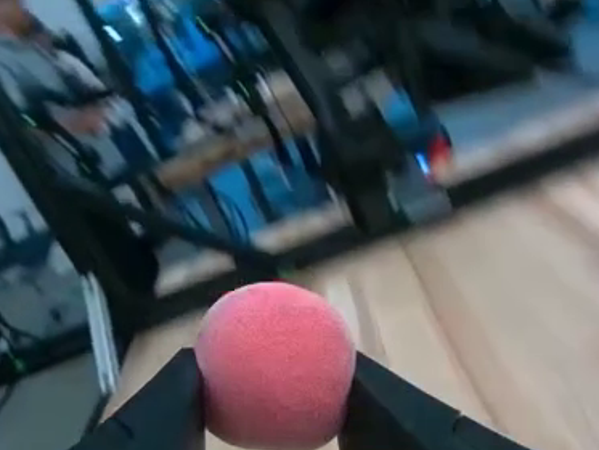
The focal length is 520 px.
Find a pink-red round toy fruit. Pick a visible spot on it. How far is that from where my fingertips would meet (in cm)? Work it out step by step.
Where the fingertips would meet: at (282, 369), depth ≈ 10.9 cm
Pink-red round toy fruit: at (277, 357), depth ≈ 8.9 cm
Forward = object depth - fingertip depth = 8.9 - 10.9 = -2.0 cm
Right of the fingertips ≈ -0.3 cm
Down from the fingertips ≈ -0.5 cm
Straight-line distance = sqrt(forward^2 + right^2 + down^2) = sqrt((-2.0)^2 + (-0.3)^2 + (-0.5)^2) = 2.1 cm
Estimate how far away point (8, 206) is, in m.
3.638
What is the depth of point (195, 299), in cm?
71.0
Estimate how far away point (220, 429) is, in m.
0.093
